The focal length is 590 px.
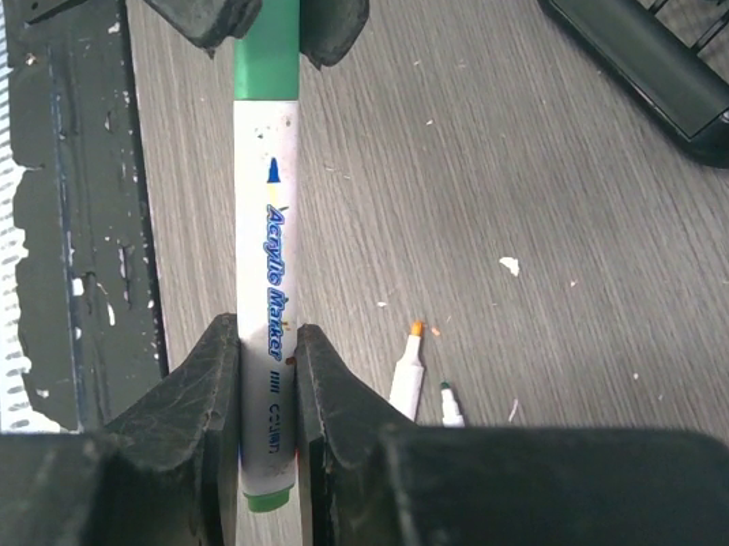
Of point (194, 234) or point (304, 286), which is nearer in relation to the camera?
point (304, 286)

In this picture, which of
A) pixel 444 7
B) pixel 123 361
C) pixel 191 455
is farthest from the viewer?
pixel 123 361

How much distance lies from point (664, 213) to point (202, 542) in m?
0.256

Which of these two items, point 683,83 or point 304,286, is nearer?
point 683,83

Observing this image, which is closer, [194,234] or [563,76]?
[563,76]

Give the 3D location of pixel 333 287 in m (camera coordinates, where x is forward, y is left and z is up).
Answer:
(0.305, 0.017, -0.008)

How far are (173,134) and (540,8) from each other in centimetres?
21.3

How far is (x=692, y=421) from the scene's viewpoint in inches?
9.94

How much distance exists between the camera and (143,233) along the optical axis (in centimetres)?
34.5

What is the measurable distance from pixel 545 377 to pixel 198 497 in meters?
0.233

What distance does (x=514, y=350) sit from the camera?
0.904 ft

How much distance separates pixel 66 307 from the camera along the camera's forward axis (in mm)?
349

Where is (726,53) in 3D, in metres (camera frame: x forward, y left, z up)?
(0.266, -0.150, 0.092)

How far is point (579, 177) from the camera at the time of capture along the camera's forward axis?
28.0cm

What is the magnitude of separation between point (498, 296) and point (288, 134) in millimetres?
192

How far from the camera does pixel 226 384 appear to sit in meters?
0.099

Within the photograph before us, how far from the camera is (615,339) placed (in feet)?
0.870

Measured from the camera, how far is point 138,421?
8.0cm

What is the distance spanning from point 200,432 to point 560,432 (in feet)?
0.175

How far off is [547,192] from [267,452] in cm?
20.6

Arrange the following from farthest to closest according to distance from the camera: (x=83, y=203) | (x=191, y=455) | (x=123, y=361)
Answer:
1. (x=83, y=203)
2. (x=123, y=361)
3. (x=191, y=455)

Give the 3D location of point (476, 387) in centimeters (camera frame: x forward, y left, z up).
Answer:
(27.7, -4.9, -5.2)

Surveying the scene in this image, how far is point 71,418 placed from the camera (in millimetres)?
335
